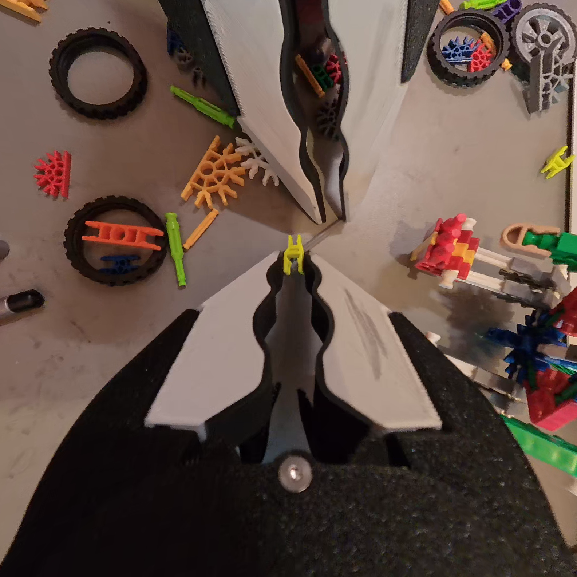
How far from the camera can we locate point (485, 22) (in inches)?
6.52

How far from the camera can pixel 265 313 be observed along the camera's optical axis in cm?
10.1

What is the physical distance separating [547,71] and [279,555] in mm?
252

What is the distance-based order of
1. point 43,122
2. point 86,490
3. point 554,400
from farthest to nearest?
point 43,122 > point 554,400 > point 86,490

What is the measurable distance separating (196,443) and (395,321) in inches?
2.54

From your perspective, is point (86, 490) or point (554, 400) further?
point (554, 400)

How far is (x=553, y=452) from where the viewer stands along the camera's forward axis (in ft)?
0.272

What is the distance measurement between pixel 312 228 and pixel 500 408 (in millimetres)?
125

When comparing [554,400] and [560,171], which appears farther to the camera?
[560,171]

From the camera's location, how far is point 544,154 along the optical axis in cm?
17.1

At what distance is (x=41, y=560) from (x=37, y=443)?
13.2 cm

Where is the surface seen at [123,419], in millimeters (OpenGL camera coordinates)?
(-36, -28, -65)

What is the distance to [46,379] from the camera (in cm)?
14.7

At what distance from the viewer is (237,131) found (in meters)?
0.160

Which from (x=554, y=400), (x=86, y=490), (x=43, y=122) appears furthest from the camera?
(x=43, y=122)

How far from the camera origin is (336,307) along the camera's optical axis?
0.097m

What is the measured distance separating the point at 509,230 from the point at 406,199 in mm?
70

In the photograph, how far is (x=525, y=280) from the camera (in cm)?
13.9

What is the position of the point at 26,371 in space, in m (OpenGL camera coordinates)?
(-0.126, -0.040, -0.146)

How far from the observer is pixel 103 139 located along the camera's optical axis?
155mm

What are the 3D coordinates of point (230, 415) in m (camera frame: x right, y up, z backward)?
(-0.013, -0.028, -0.066)

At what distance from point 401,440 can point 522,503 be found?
21mm
